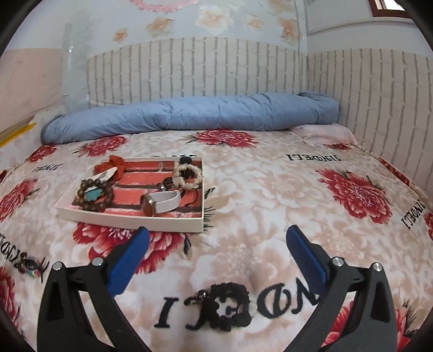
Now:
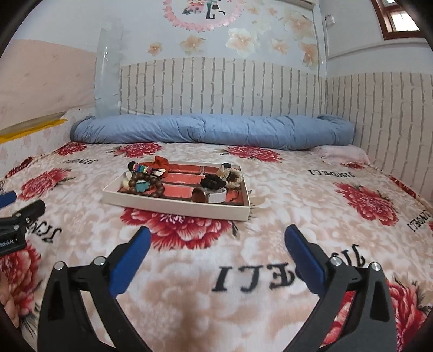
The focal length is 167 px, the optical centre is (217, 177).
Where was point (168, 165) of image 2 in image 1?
[123, 164]
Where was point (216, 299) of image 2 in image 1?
[159, 337]
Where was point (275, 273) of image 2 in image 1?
[229, 308]
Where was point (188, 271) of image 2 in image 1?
[131, 301]
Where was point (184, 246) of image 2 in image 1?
hidden
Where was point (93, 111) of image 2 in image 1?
[63, 108]
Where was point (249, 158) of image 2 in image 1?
[218, 144]
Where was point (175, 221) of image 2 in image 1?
[123, 236]
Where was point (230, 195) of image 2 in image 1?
[187, 198]
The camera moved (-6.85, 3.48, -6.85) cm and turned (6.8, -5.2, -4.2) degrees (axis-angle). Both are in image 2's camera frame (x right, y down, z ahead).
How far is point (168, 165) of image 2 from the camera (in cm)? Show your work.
Match in image 1: (123, 164)
Lens distortion: too large to triangulate
Depth ≈ 51.5 cm
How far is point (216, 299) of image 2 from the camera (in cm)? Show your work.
Match in image 1: (159, 337)
Lens distortion: too large to triangulate
Depth ≈ 16.6 cm
